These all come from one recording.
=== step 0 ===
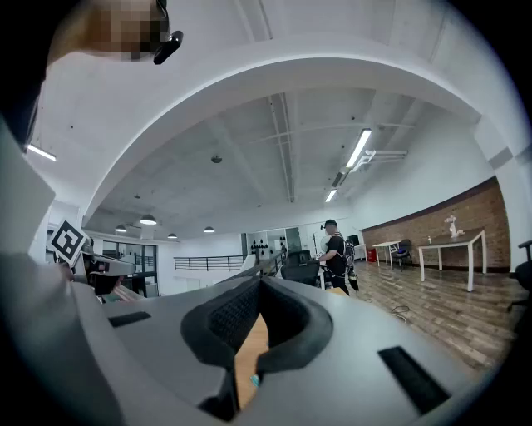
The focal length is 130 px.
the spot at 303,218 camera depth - 5.3m
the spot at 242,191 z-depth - 4.6m
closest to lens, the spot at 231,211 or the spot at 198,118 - the spot at 198,118
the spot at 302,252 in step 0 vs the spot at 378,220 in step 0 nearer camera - the spot at 302,252 in step 0
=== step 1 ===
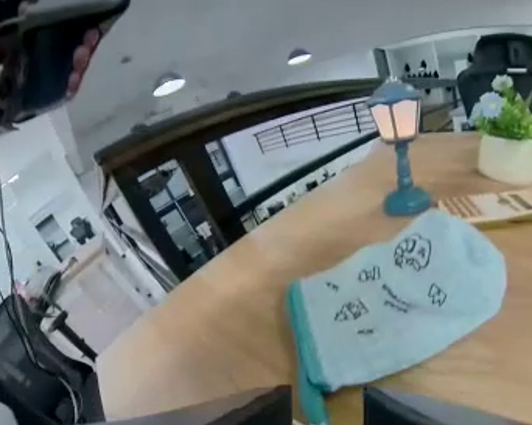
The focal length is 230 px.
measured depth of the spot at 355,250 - 0.3m
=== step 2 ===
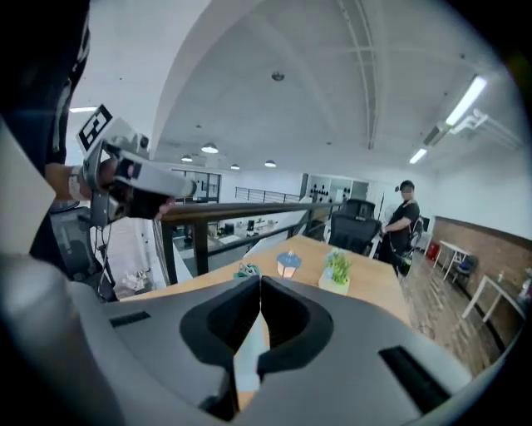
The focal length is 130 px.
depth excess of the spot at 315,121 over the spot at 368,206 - 2.2m
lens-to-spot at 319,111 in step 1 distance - 6.0m
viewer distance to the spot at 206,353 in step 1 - 0.2m
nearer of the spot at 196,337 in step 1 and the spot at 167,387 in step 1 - the spot at 167,387 in step 1
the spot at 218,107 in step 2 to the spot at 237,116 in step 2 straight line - 0.7m
